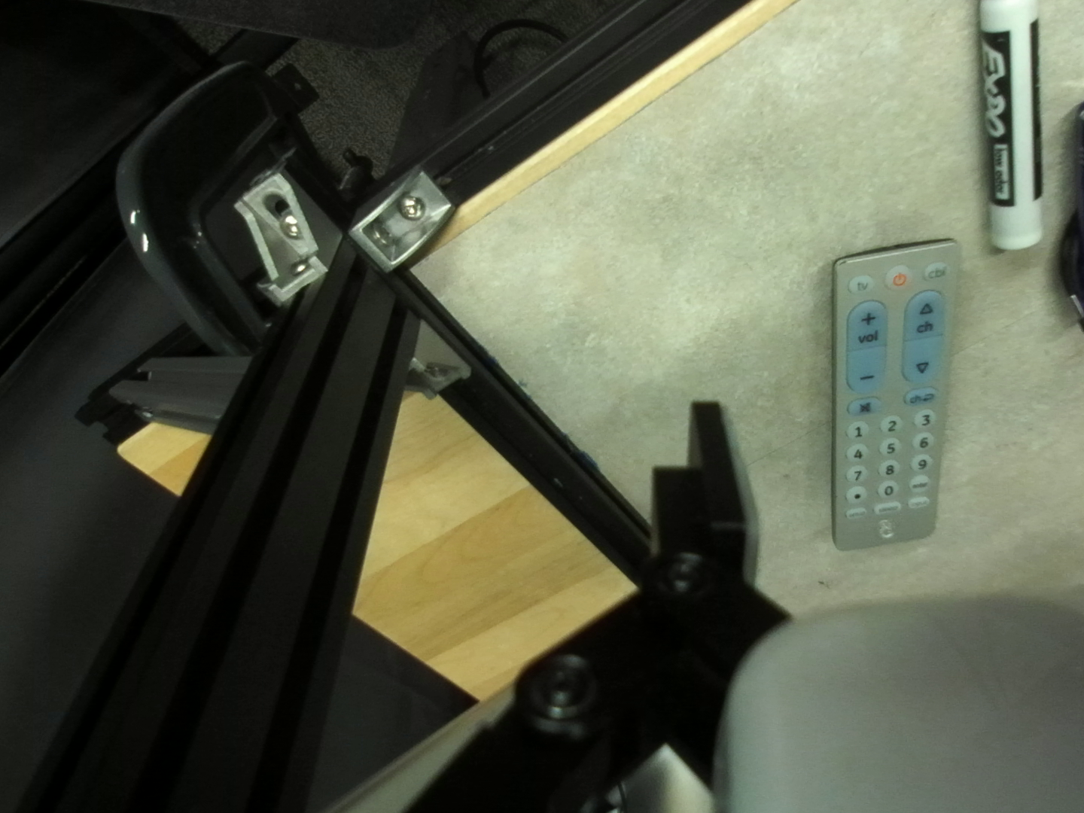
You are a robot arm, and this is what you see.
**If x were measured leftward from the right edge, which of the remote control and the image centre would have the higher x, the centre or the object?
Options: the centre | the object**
the centre

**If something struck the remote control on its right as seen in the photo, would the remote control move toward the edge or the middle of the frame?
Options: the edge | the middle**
the middle

